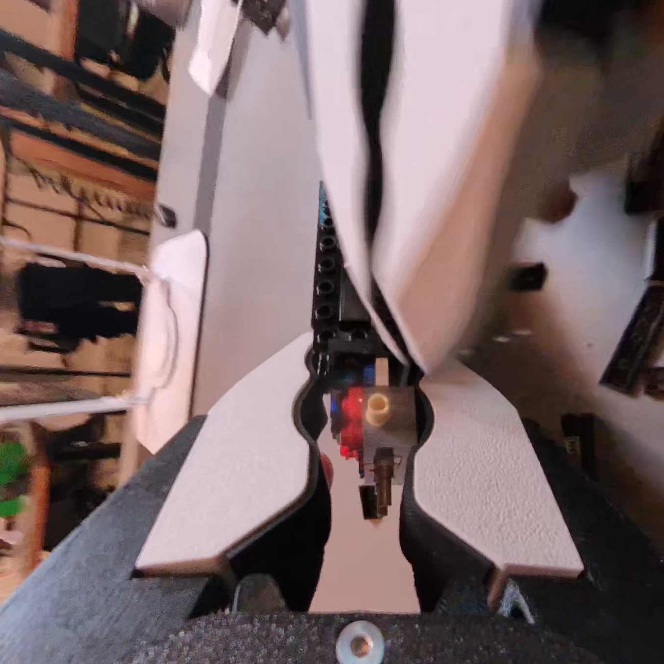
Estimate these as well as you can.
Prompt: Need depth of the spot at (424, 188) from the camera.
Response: 5.9 cm or so.

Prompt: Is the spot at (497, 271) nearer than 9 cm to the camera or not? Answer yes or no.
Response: yes

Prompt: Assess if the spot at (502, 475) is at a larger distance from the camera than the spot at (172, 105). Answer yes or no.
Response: no

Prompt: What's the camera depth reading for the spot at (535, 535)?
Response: About 6.0 cm.

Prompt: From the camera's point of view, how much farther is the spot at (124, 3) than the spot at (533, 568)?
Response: Close to 166.3 cm.

